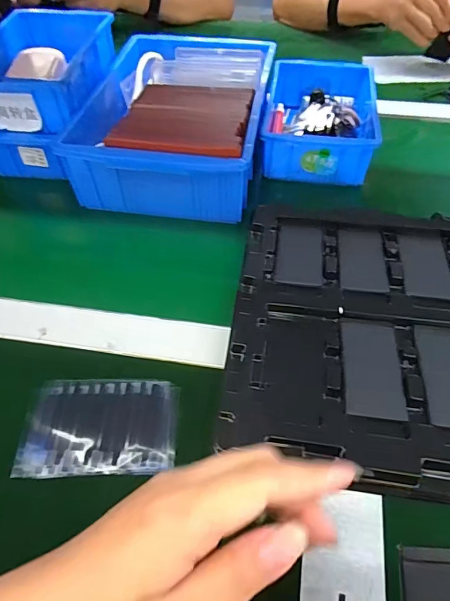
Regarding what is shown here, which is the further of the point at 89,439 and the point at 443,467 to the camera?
the point at 89,439

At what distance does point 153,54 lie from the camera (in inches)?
21.68

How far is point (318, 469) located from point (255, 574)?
1.79 inches

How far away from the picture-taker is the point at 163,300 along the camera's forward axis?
1.188 metres

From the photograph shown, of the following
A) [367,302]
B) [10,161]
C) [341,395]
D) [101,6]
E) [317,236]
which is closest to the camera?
[341,395]

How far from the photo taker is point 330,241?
1.341ft

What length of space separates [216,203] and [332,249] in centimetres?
13.3

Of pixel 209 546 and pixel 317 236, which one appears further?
pixel 317 236

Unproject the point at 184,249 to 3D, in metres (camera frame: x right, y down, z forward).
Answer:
(-0.111, -0.140, 1.132)

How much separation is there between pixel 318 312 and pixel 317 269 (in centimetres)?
5.2

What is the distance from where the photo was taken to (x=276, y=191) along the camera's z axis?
0.520 meters

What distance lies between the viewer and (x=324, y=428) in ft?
0.934

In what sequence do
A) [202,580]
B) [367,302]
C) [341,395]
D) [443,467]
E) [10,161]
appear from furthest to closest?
1. [10,161]
2. [367,302]
3. [341,395]
4. [443,467]
5. [202,580]

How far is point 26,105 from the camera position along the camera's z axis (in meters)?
0.452

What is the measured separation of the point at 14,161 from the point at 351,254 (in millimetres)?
413

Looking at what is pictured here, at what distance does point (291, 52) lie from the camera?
827 millimetres

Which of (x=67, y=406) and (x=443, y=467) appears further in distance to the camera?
(x=67, y=406)

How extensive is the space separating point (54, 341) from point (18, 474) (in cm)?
11.9

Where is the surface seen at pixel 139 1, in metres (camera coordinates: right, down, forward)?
(-0.155, -0.538, 0.741)

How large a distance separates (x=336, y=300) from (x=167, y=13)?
2.437 feet

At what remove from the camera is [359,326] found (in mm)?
343

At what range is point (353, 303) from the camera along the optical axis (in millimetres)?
356

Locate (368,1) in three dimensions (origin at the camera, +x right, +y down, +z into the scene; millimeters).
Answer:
(231, -480, 661)
